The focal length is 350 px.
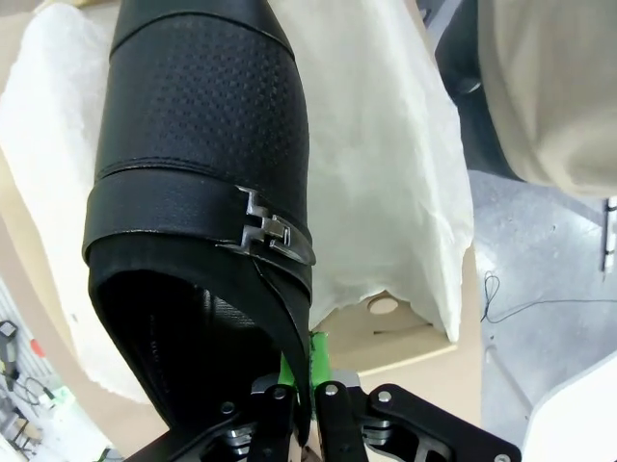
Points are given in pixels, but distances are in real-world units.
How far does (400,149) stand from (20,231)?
0.404 m

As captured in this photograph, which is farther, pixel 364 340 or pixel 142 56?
pixel 364 340

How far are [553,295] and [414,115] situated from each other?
160.4cm

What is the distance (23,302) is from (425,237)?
515 mm

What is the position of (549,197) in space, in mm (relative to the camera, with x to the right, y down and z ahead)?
(982, -171, 1190)

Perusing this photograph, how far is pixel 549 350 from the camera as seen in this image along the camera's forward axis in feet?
4.672

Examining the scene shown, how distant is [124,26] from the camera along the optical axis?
10.9cm

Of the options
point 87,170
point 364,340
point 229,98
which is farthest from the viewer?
point 364,340

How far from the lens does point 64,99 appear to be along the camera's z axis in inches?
7.08

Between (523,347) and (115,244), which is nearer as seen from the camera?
(115,244)

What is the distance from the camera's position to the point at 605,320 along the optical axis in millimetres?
1360

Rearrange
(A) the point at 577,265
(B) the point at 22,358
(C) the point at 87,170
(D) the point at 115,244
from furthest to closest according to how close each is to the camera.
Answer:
(A) the point at 577,265 → (B) the point at 22,358 → (C) the point at 87,170 → (D) the point at 115,244

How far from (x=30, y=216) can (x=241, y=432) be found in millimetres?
393

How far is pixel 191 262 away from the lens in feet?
0.292

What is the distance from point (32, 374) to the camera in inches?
23.44

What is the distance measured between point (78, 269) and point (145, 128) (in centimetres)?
27.6

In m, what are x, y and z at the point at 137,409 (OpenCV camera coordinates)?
(-0.248, 0.247, 0.427)

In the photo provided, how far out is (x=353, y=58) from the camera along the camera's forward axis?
7.51 inches

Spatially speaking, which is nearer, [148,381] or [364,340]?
[148,381]

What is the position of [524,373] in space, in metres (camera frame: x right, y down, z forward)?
(1.115, 0.692, 1.472)

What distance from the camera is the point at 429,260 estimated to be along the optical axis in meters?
0.221

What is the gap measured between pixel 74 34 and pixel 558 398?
726 mm

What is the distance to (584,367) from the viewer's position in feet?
4.805
